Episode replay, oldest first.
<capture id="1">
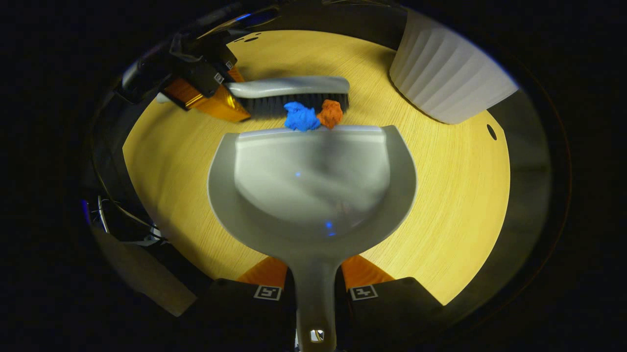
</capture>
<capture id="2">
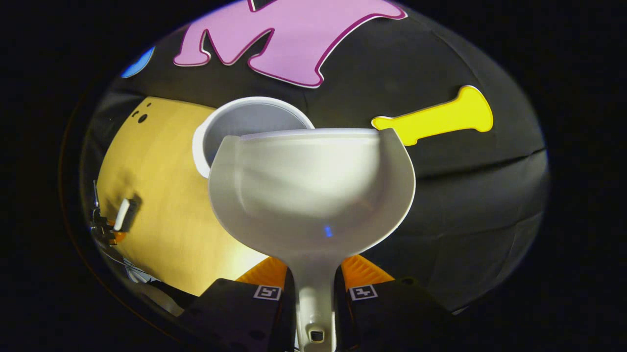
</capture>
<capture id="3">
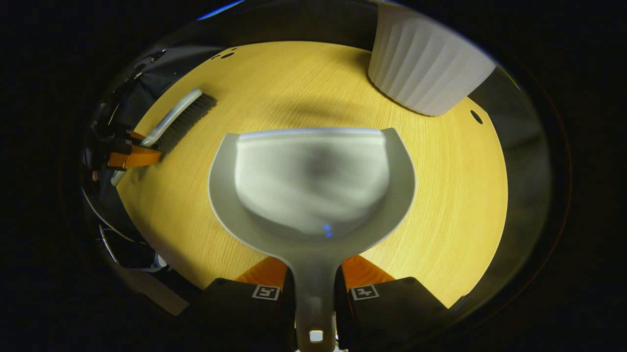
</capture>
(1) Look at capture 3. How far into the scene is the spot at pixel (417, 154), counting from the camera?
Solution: About 19.9 centimeters.
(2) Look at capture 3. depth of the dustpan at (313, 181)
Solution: About 17.3 centimeters.
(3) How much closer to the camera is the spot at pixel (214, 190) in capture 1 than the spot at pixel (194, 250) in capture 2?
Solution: 18.2 centimeters.
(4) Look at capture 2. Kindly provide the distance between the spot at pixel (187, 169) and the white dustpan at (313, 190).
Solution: About 45.1 centimeters.
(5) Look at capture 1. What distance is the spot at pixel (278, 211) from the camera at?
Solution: About 16.7 centimeters.
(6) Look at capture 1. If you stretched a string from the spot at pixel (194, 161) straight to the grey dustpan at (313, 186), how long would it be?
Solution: About 21.9 centimeters.
